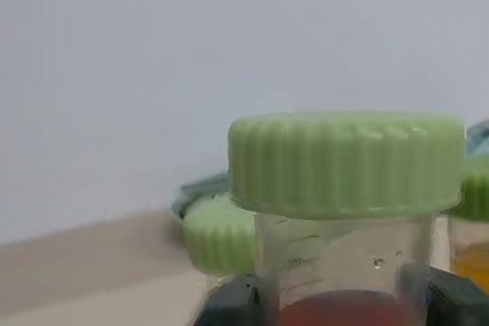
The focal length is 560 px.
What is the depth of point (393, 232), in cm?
8.3
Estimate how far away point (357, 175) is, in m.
0.073
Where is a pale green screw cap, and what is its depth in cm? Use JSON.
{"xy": [300, 165], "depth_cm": 7.5}
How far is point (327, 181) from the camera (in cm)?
7.4
